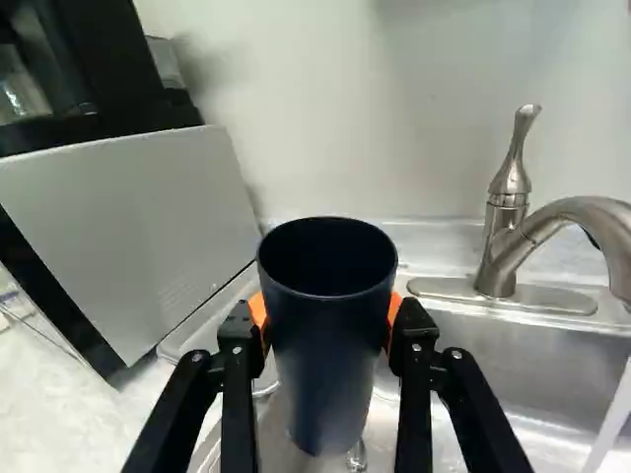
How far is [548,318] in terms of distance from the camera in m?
0.331

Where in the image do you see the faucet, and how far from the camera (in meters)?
[582,212], 0.187 meters

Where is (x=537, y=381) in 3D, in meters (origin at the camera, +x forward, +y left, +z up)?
(0.358, -0.331, -0.212)

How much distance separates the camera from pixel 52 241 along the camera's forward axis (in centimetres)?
26.0

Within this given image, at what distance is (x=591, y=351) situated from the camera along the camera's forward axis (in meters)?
0.313

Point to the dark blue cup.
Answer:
(325, 346)

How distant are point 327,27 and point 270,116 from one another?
0.613 ft

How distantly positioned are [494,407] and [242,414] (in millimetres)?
101

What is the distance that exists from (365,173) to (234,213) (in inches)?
11.28

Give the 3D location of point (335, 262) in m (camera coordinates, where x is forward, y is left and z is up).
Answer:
(0.181, -0.008, -0.013)

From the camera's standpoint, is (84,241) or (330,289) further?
(84,241)

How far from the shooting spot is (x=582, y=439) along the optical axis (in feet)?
1.119

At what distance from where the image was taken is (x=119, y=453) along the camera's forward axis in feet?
0.873

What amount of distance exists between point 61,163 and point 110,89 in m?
0.141

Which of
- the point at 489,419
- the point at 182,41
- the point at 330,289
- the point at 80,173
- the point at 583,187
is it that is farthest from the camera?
the point at 182,41

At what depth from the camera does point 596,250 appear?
36.5 centimetres

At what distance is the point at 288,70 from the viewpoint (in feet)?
1.450

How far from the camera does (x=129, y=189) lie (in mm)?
328

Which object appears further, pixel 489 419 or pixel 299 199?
pixel 299 199
